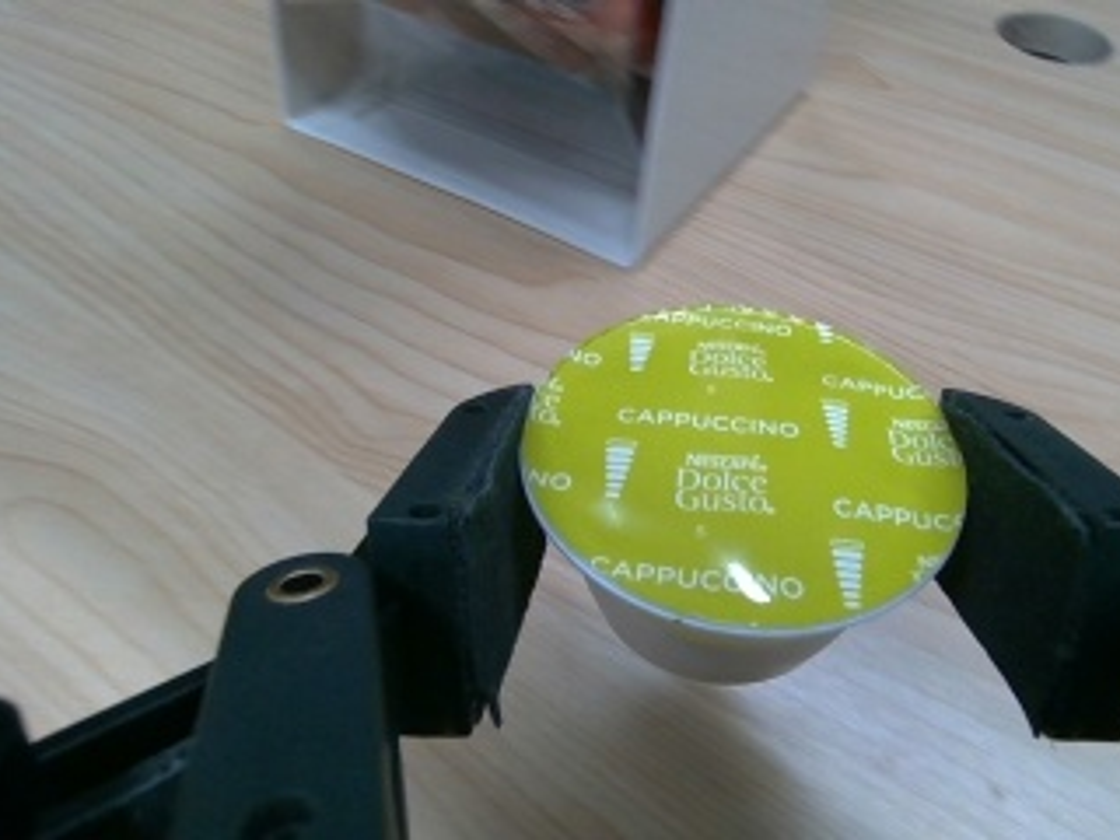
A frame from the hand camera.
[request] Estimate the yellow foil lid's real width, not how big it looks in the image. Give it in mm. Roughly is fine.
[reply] Looks like 46 mm.
